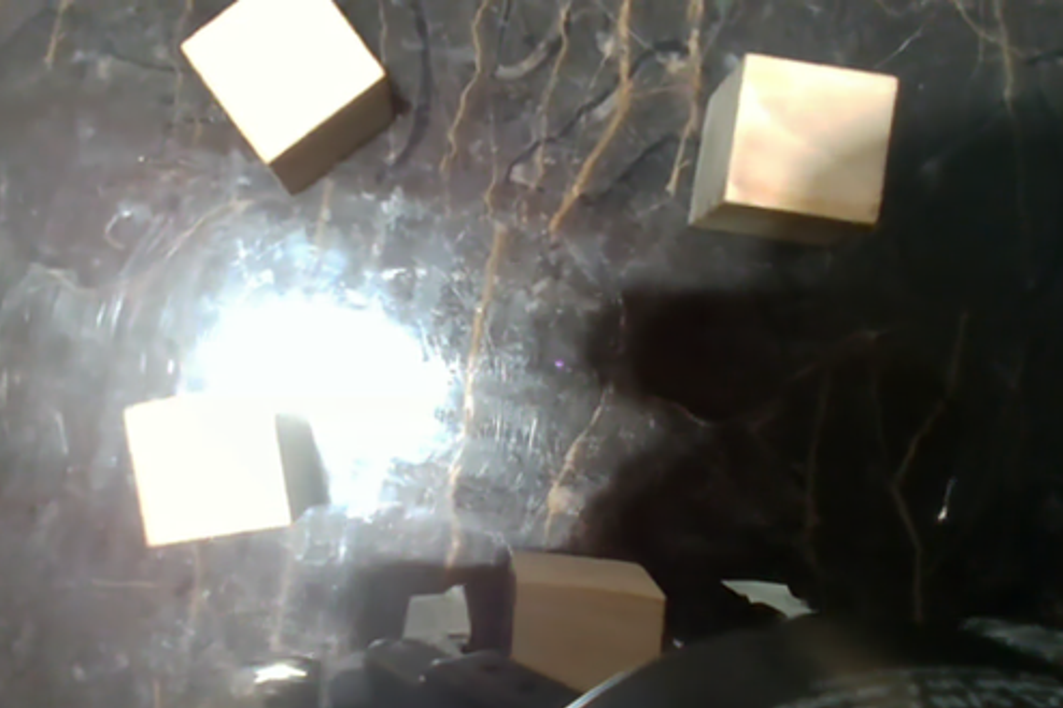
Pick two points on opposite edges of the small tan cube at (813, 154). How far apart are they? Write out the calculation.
True size: about 3.7 cm
Endpoints: (703, 137), (884, 165)
Apparent size = sqrt((884 - 703)^2 + (165 - 137)^2) = 183 px
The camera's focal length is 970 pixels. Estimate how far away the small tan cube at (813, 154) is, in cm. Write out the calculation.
Distance from the camera = focal length * true size / apparent size = 970 * 3.7 / 183 = 19.6 cm
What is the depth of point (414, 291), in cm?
22.6
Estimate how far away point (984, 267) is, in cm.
22.1
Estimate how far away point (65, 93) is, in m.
0.228
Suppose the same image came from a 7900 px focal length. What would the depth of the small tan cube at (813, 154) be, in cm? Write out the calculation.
Distance from the camera = focal length * true size / apparent size = 7900 * 3.7 / 183 = 159.7 cm
